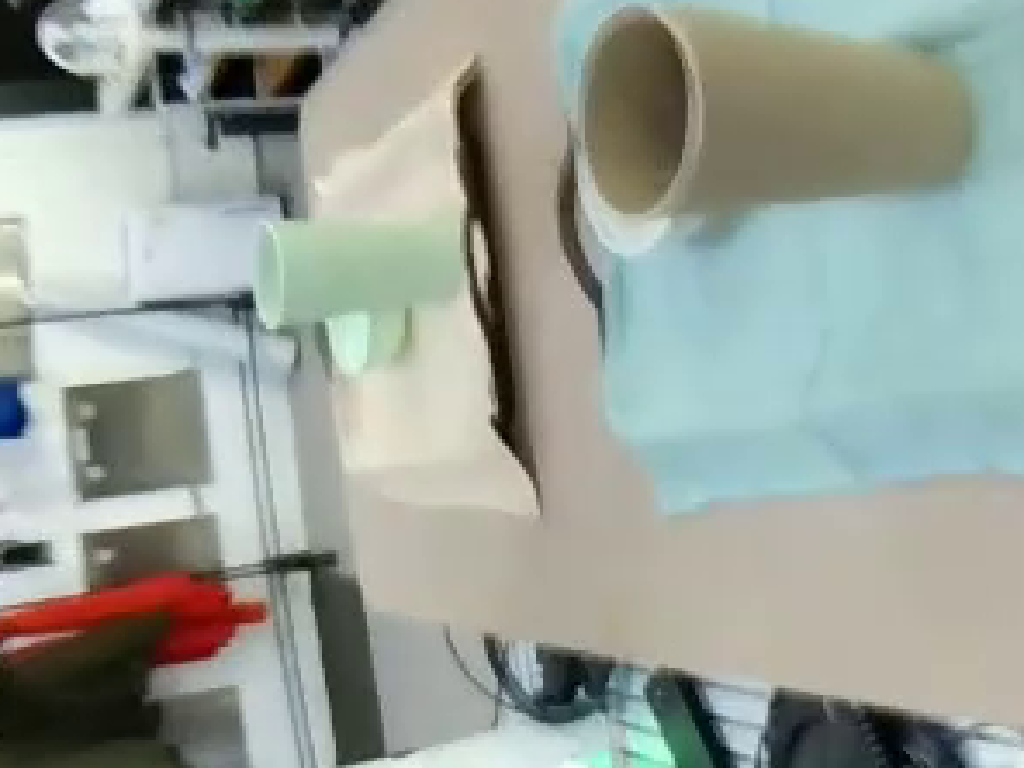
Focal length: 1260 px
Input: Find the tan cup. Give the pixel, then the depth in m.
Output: column 773, row 112, 0.452 m
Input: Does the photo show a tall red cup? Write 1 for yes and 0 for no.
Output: 0
